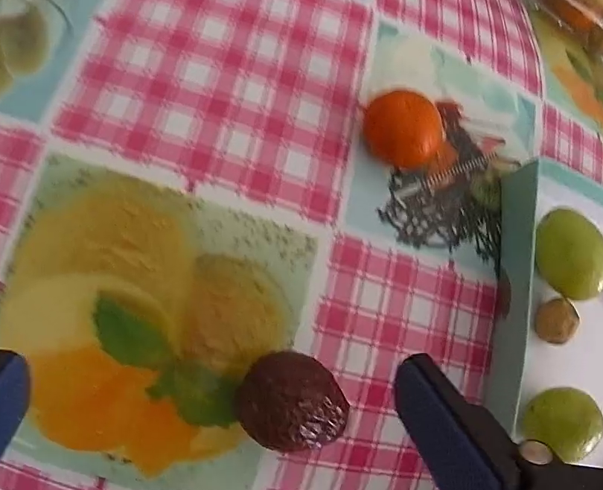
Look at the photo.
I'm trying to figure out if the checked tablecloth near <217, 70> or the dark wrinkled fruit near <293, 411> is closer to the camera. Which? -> The dark wrinkled fruit.
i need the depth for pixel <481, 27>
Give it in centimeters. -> 24.9 cm.
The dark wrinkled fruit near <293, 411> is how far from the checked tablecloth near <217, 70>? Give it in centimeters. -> 14.3 cm.
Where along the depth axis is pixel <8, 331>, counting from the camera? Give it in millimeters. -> 139 mm.
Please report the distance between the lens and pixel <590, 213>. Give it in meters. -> 0.248 m.
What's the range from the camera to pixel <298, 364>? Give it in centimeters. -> 15.0 cm.
